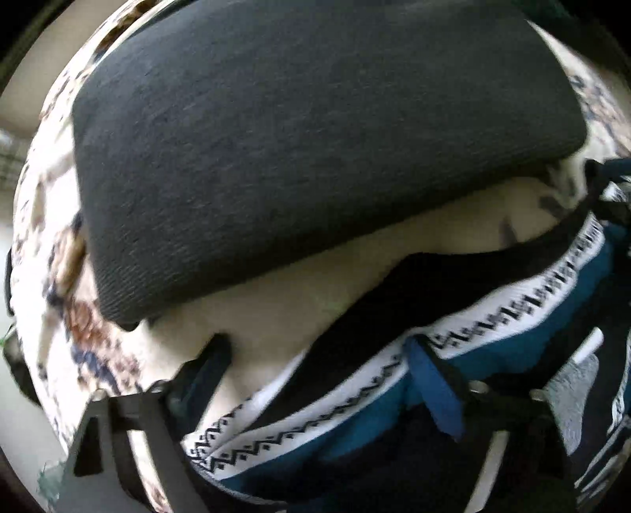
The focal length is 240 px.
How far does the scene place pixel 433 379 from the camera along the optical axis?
7.1cm

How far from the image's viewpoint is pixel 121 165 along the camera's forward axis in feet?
0.134

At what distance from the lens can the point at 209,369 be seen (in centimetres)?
7.8

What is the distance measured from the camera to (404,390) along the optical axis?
86mm

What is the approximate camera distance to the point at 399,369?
8.7cm

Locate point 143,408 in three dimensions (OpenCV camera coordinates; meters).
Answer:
(-0.052, 0.043, 0.050)

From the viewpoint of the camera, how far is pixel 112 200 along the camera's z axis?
4.3cm

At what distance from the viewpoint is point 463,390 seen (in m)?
0.060

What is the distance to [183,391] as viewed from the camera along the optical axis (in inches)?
2.43

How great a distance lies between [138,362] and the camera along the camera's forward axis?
0.091 m
